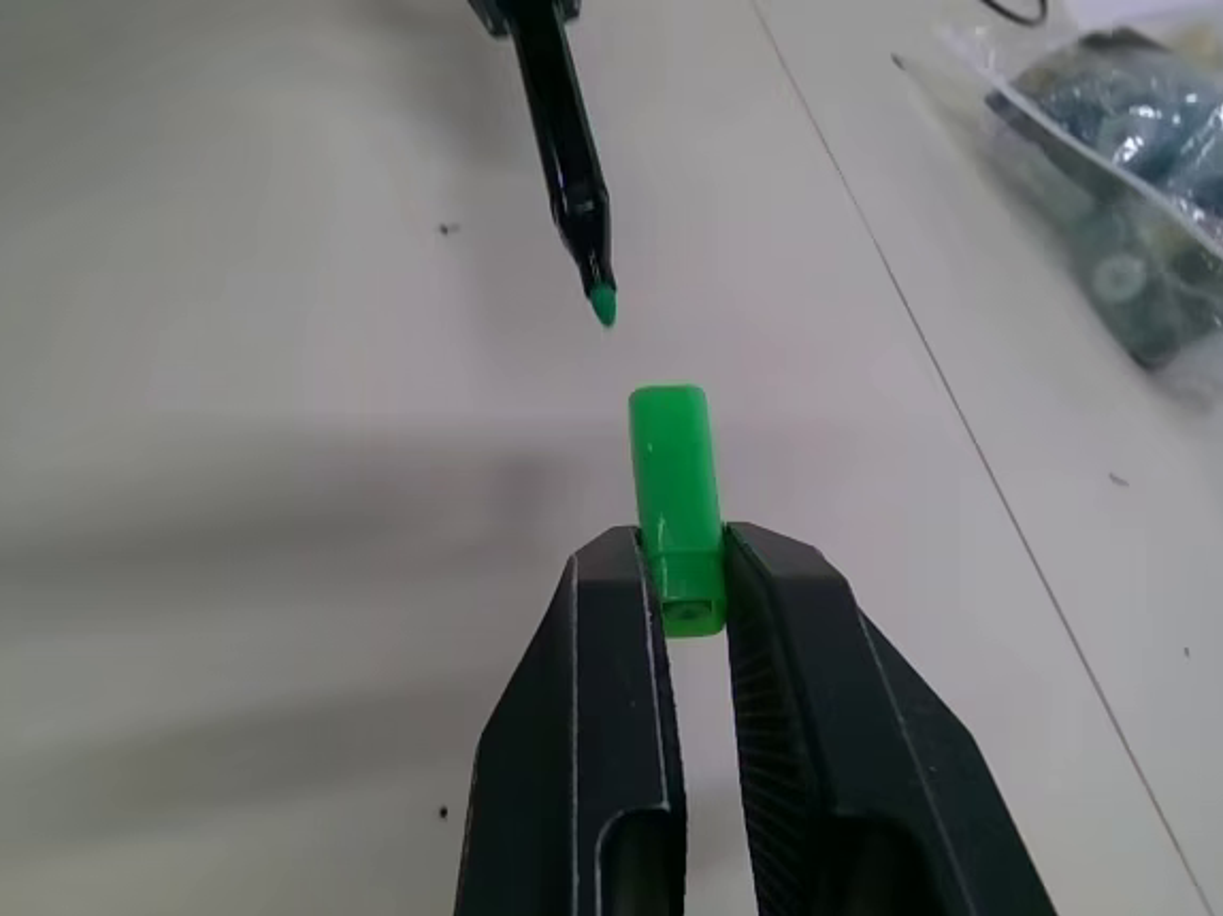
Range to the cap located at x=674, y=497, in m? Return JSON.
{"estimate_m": 0.10}
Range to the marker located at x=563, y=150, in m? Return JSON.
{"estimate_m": 0.18}
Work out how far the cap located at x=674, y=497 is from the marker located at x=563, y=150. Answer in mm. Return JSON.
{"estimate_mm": 109}
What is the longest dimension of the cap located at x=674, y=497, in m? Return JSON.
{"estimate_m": 0.03}
